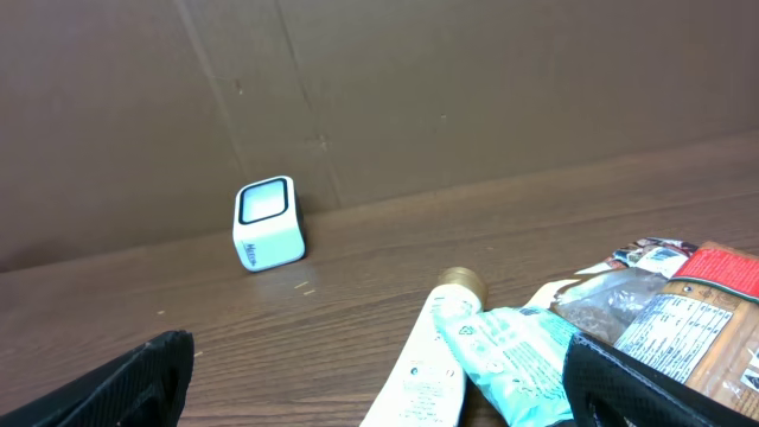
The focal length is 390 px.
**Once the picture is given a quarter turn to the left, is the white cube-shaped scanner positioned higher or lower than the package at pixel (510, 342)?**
lower

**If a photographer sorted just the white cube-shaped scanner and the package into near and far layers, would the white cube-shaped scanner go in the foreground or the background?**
the background

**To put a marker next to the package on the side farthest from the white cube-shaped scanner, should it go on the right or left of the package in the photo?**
right

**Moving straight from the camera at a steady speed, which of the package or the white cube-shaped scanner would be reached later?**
the white cube-shaped scanner

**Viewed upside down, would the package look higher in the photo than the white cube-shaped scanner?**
yes

